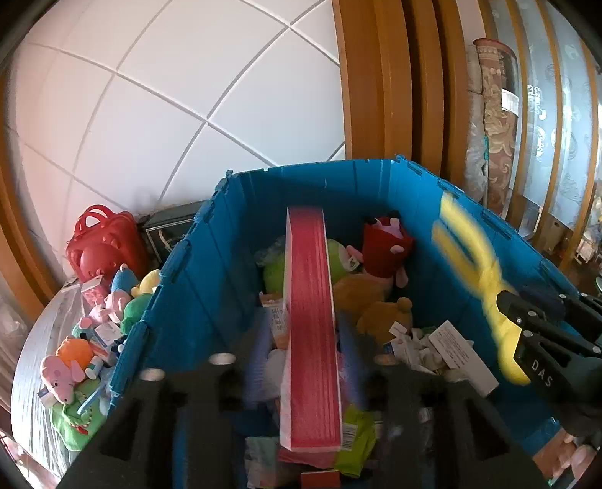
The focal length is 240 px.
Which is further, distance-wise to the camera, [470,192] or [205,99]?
[470,192]

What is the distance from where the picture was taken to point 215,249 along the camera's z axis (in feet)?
1.01

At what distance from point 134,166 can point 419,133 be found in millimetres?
956

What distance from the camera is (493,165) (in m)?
0.69

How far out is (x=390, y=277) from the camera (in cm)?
47.9

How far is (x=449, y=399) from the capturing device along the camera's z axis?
50mm

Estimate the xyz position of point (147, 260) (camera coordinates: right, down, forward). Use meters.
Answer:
(-0.513, 0.050, 0.670)

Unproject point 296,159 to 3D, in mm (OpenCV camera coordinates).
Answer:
(-16, -283, 748)

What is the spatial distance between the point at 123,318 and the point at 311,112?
796 mm

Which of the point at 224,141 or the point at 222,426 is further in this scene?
the point at 224,141

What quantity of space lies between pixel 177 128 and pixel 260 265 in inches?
20.38

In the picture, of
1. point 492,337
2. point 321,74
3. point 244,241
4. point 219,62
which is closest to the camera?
point 492,337

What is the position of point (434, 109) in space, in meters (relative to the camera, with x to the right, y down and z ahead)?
(0.431, -0.445, 0.586)

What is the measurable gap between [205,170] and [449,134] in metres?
0.85

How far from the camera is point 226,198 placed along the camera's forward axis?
1.305 ft

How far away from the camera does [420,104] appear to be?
0.60 metres

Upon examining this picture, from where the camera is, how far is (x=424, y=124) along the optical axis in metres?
0.62

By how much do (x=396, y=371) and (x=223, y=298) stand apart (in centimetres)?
27.0

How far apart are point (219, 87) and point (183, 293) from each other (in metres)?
0.66

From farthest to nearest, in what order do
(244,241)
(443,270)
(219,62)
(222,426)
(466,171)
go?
(466,171) → (219,62) → (244,241) → (443,270) → (222,426)

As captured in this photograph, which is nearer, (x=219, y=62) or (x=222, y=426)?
(x=222, y=426)

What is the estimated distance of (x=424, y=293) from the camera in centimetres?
39.9

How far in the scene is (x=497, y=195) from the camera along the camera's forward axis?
73.8cm
